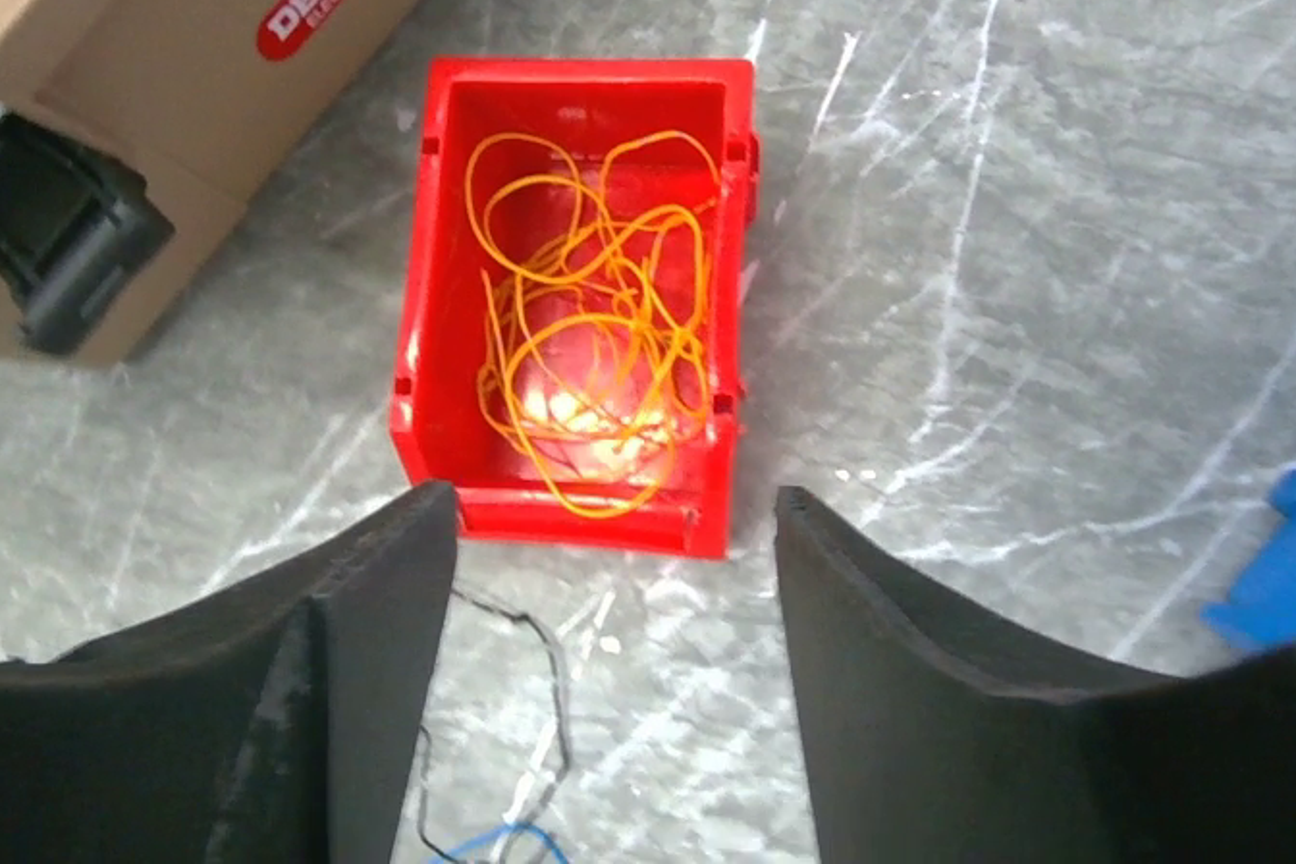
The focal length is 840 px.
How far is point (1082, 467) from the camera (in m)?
0.340
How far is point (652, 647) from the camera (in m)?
0.354
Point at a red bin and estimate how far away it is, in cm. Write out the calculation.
Pixel: (583, 80)
Edge pixels: (553, 542), (595, 60)
Apparent span = √((595 - 553)² + (542 - 60)²) = 484 px
Physical span ≈ 18.1 cm
Distance = focal length · physical span / apparent span = 840 · 18.1 / 484 = 31.4 cm
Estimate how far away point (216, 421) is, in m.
0.389
